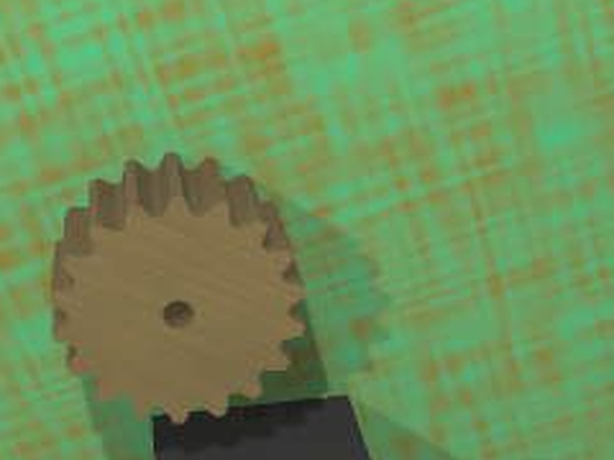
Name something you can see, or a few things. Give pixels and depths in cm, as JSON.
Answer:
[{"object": "gear", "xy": [165, 264], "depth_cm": 22.0}]

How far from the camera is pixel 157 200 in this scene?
22.2 centimetres

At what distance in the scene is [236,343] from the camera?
23.0 centimetres

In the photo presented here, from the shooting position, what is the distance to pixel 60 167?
232 millimetres

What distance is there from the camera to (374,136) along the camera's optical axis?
0.240 metres

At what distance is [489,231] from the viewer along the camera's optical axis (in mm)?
254

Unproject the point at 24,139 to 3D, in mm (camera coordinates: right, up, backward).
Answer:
(-56, 18, -228)

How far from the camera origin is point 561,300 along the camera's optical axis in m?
0.264

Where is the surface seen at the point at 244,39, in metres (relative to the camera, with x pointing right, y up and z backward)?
(-0.012, 0.037, -0.227)

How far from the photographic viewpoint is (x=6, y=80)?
22.2 cm

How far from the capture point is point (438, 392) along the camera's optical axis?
0.884 ft
